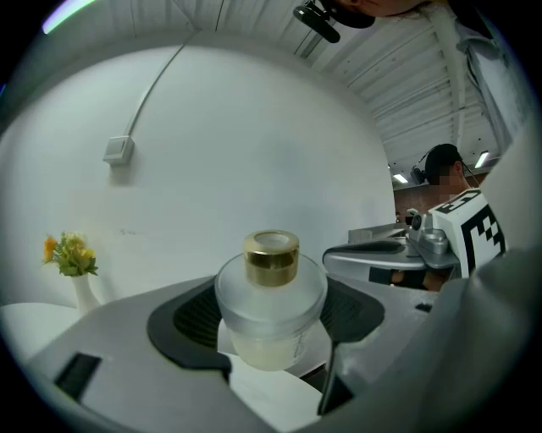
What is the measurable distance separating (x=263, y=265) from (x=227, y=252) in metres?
0.352

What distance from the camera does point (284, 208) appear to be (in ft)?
1.591

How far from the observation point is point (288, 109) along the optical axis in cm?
53.3

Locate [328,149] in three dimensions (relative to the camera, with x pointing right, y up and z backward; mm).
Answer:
(305, 363, -626)

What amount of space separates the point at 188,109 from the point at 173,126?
9.4 centimetres

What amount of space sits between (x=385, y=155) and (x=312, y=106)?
3.779ft

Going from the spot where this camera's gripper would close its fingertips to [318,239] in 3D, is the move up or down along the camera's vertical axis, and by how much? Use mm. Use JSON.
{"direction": "down", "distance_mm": 57}

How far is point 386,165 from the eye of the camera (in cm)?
105.8

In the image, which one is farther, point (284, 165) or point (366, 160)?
point (366, 160)

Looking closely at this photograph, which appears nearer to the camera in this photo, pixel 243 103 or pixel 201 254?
pixel 201 254

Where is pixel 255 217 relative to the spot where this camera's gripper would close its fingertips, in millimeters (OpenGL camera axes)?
(-67, 44, -324)

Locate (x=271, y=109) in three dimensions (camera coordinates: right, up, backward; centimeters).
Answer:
(-0.6, 49.0, -49.2)

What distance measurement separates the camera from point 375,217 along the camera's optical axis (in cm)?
81.9

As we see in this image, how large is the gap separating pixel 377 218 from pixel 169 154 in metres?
1.273

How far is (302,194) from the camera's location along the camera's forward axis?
0.526 meters

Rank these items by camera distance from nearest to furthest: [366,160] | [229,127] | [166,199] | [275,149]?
[166,199]
[229,127]
[275,149]
[366,160]

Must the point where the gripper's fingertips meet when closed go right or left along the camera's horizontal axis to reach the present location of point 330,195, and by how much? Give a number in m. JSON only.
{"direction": "right", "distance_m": 0.281}

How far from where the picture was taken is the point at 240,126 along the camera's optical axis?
0.429 meters

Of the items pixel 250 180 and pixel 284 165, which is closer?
pixel 250 180

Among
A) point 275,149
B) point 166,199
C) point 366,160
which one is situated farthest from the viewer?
point 366,160

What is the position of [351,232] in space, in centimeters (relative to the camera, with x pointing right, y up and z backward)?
(43.0, -9.3, -62.8)

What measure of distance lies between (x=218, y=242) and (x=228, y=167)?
9.87 inches

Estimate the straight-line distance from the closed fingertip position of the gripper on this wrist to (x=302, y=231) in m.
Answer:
0.421

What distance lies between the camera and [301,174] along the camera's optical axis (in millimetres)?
530

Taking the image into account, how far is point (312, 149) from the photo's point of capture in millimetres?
572

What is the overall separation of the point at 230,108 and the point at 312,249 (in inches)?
26.88

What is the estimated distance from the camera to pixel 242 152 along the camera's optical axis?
1.403ft
